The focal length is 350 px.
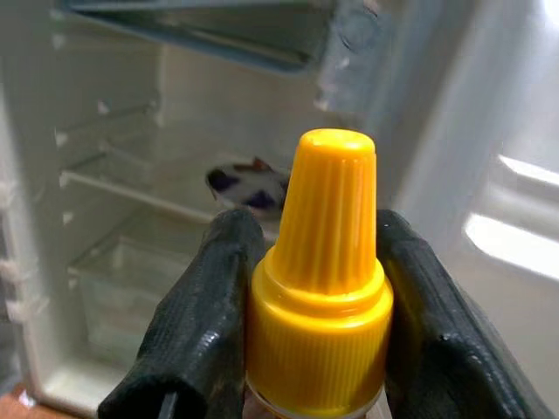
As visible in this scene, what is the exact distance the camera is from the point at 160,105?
0.689 meters

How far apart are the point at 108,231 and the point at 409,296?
721 millimetres

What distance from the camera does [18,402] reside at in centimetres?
61.5

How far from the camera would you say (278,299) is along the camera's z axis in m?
0.064

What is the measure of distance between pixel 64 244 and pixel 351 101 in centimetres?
52.4

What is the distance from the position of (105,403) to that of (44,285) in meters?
0.610

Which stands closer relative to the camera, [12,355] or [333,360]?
[333,360]

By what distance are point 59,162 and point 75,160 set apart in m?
0.029

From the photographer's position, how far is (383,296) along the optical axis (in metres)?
0.067

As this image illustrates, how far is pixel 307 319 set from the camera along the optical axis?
0.200 ft

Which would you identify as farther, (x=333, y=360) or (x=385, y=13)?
(x=385, y=13)

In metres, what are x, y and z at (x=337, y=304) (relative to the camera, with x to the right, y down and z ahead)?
(0.010, 0.017, 0.061)

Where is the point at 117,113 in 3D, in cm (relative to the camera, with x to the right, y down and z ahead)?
(-28.7, -16.6, 62.7)

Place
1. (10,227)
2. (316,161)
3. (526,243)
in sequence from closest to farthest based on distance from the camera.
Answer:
(316,161) < (526,243) < (10,227)

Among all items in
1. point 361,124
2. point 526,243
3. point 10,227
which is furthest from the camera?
point 10,227

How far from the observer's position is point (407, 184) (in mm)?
207

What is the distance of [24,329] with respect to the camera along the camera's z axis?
53.1cm

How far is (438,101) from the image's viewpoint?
18.7 cm

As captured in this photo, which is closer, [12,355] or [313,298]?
[313,298]

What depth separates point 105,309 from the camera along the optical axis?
0.599 metres

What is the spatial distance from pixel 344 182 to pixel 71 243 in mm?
646

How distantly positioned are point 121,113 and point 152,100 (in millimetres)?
72

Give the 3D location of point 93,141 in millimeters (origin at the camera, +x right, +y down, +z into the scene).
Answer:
(-305, -105, 577)
